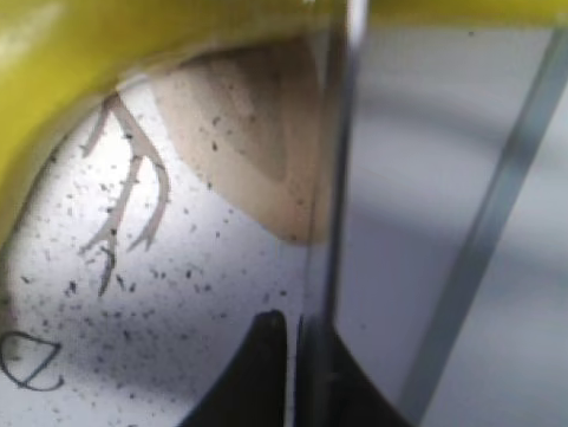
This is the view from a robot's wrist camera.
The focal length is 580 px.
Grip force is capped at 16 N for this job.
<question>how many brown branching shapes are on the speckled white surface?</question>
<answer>There is one brown branching shape.</answer>
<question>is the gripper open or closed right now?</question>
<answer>Looks closed.</answer>
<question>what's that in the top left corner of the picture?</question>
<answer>It's a blurry, curved, smooth yellow object.</answer>
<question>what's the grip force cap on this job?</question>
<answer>The grip force cap is 16 N.</answer>
<question>Depth reading at the spot seen at x=31, y=66, in inches?</question>
<answer>Roughly 3.9 inches</answer>
<question>Estimate the distance between the camera and the spot seen at x=331, y=175. Report lengths in inches.</question>
<answer>Roughly 5.4 inches</answer>
